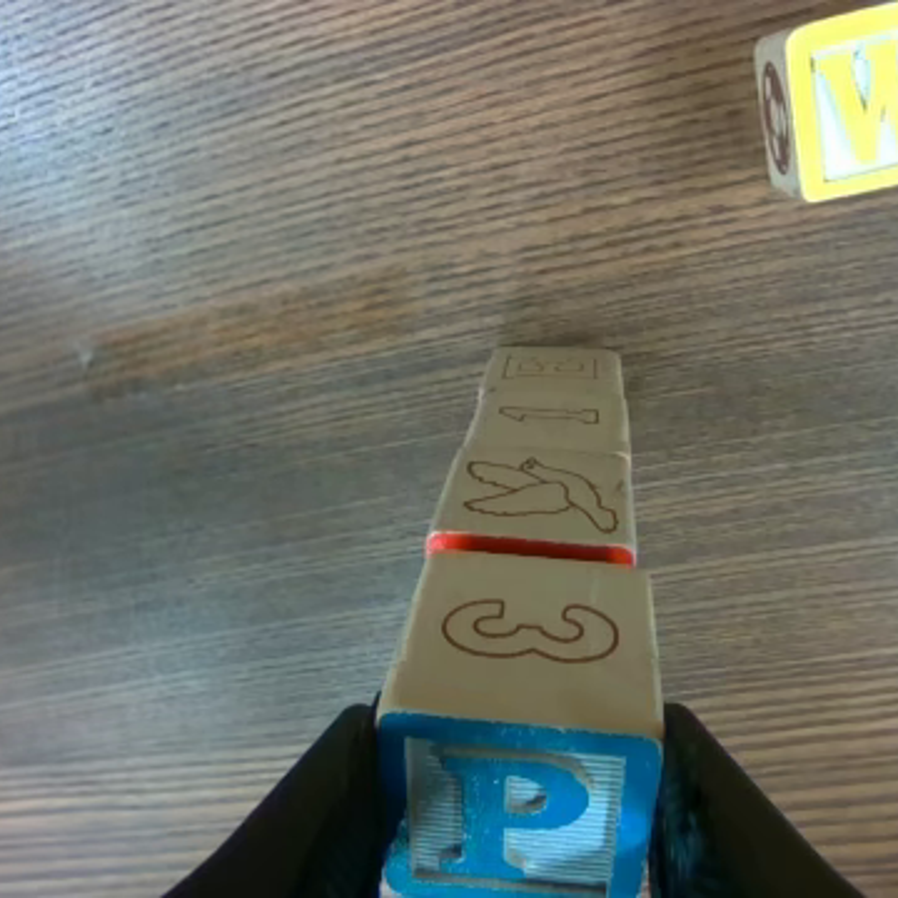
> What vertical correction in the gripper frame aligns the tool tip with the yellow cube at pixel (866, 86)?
Up: 7.0 cm
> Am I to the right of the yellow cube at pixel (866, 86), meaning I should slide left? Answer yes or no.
No
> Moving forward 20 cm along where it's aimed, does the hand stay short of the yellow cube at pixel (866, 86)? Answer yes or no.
No
